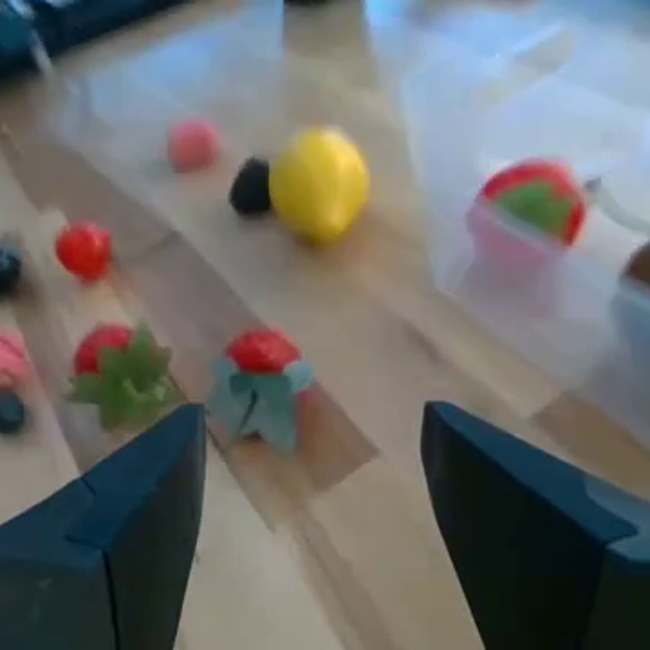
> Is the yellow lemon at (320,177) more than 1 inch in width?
yes
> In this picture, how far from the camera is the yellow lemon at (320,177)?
roughly 9.4 inches
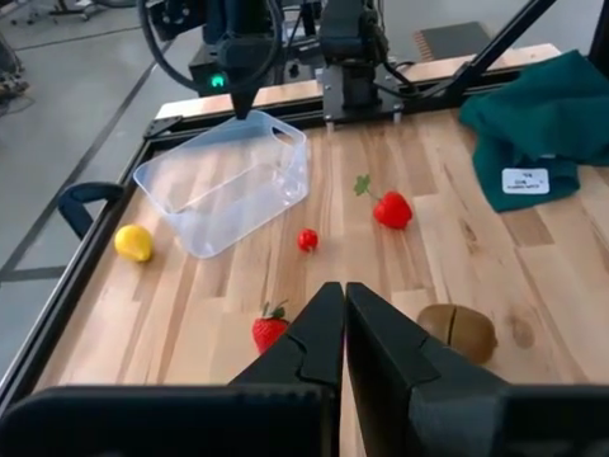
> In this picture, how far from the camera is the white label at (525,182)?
roughly 19.7 inches
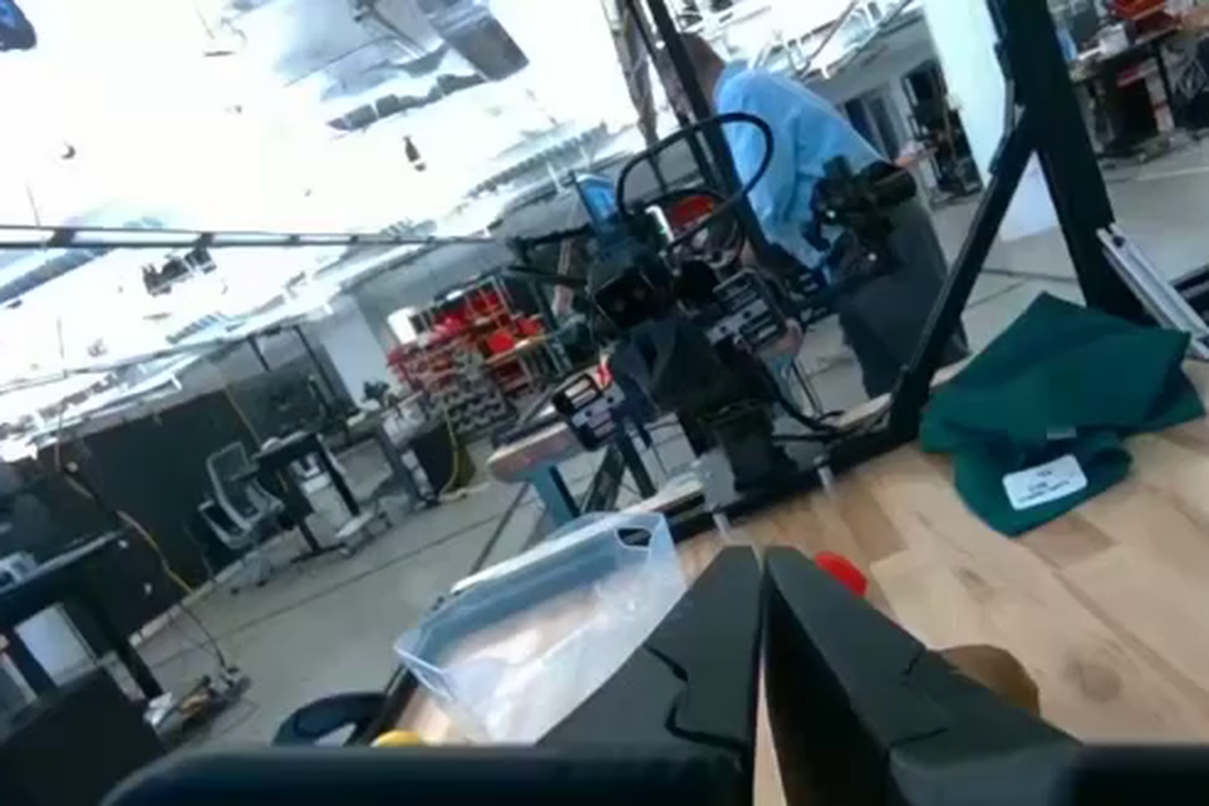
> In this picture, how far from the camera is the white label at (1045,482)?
roughly 21.9 inches
